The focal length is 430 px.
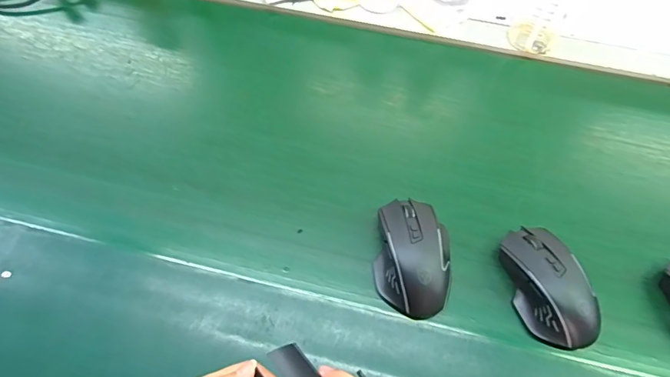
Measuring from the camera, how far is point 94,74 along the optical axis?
0.559 m

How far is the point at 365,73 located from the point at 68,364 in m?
0.604

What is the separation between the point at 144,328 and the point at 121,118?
0.878 feet

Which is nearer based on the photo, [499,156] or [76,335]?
[76,335]

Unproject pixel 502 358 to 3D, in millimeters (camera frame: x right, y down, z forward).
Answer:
(150, 153, 385)

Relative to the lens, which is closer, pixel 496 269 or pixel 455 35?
pixel 496 269

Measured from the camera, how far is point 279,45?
74.8 centimetres

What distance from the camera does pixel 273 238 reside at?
0.450 m

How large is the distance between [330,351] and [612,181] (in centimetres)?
38.0

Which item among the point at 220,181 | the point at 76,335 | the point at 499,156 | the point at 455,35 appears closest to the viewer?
the point at 76,335

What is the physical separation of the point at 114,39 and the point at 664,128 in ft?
2.397

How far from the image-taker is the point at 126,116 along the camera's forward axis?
1.746 feet

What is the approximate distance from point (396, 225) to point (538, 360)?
172 millimetres

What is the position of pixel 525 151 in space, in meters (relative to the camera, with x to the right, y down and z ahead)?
(0.240, -0.046, 0.539)

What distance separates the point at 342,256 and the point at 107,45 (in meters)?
0.439

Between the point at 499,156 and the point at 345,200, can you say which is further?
the point at 499,156

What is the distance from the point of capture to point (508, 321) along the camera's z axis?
417 mm

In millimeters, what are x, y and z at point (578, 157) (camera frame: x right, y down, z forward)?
(300, -38, 529)

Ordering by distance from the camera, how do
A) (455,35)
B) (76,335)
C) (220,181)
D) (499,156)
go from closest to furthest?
1. (76,335)
2. (220,181)
3. (499,156)
4. (455,35)

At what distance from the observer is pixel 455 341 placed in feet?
1.289

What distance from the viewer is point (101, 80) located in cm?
55.7

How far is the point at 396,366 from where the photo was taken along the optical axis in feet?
1.240

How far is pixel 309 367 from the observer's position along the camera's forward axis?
0.996 feet
